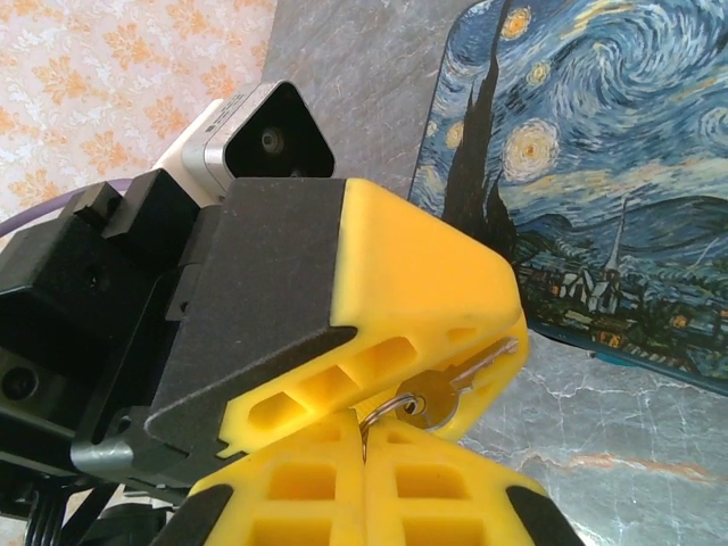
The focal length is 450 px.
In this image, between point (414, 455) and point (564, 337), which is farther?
point (564, 337)

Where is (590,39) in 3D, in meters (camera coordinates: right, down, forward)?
(0.074, -0.076, 0.146)

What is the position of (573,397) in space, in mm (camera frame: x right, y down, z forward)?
(96, 60, 207)

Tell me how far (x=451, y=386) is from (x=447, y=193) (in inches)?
4.31

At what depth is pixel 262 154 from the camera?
148mm

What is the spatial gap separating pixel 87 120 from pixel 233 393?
64.3cm

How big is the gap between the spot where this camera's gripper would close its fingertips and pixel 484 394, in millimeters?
28

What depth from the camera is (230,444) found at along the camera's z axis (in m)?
0.081

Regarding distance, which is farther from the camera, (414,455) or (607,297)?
(607,297)

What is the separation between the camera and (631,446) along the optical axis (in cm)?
18.5

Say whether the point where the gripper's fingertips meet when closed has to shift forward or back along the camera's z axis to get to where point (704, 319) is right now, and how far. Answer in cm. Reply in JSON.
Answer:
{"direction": "forward", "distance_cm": 1.7}

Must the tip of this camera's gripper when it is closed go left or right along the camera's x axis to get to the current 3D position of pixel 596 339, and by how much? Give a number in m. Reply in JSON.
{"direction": "right", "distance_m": 0.067}

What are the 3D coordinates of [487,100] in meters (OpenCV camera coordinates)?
(0.048, -0.068, 0.179)

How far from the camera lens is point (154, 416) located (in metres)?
0.070

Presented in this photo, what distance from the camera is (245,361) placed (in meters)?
0.071

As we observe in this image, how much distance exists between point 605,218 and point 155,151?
2.075 ft

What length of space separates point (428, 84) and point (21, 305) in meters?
0.302

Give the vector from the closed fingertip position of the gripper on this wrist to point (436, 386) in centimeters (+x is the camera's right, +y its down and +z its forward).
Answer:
(1.4, -1.0, 0.3)

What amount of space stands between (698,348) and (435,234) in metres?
0.079

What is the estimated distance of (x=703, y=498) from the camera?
0.537ft

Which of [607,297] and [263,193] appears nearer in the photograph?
[263,193]

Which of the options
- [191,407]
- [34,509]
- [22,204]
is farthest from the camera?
[22,204]

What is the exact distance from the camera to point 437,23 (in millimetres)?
329

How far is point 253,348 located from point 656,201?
0.116 m

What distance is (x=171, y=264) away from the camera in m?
0.107

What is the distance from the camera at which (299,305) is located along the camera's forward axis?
7.3cm

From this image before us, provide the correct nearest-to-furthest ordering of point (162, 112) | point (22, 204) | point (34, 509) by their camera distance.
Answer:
1. point (34, 509)
2. point (22, 204)
3. point (162, 112)
